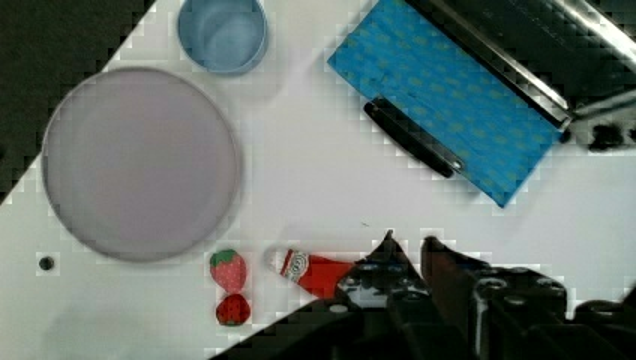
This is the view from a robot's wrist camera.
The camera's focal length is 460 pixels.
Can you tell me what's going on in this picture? A dark robot gripper reaches over a white table with a round greyish plate, a small blue cup or bowl, a strawberry, another small red item, a red tube and a blue-patterned appliance with a black handle.
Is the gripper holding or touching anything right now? It seems to be at a red tube with a white cap, though the jaws hide part of it.
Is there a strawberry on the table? Yes, there is a red strawberry on the white surface.
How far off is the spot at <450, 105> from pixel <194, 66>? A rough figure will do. 33cm.
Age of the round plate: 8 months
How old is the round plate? 8 months
